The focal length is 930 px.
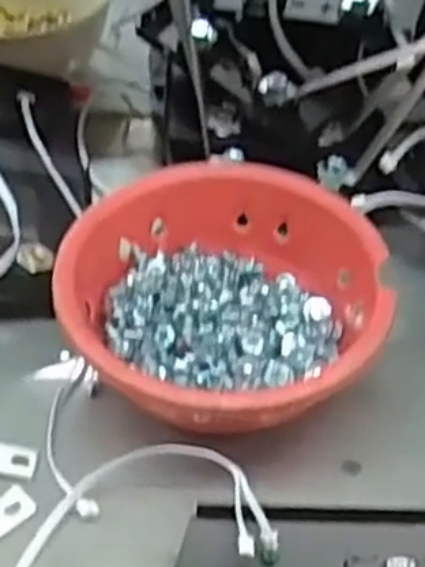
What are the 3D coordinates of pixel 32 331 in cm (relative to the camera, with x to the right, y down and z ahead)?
(-11.3, 3.0, 57.6)

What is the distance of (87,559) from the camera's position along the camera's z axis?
451 mm

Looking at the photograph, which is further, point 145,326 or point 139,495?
point 145,326

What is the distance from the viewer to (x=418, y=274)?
61.1cm

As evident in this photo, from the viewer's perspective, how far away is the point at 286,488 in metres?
0.50

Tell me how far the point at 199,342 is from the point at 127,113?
10.37 inches

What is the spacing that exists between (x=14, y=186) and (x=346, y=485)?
1.034ft

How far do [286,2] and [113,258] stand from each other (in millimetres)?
245

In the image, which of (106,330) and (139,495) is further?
(106,330)

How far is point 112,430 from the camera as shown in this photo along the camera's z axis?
51.6cm

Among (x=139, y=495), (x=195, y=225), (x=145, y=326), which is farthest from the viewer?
(x=195, y=225)

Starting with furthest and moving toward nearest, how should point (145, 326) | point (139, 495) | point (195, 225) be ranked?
point (195, 225) > point (145, 326) > point (139, 495)

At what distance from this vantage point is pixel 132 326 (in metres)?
0.52

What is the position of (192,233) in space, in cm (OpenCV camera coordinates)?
(-1.2, -3.1, 57.8)

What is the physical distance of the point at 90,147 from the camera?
0.69 meters

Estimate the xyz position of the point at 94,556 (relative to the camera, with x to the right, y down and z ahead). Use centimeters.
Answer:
(-5.9, 13.6, 45.2)

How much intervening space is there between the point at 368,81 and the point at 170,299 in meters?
0.22

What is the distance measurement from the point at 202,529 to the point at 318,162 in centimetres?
30.1

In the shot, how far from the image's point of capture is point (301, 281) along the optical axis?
0.57 m

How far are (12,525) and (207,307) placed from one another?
0.17 meters

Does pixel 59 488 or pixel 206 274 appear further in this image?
pixel 206 274

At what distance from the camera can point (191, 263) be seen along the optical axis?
0.56 m

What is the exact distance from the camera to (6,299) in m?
0.60
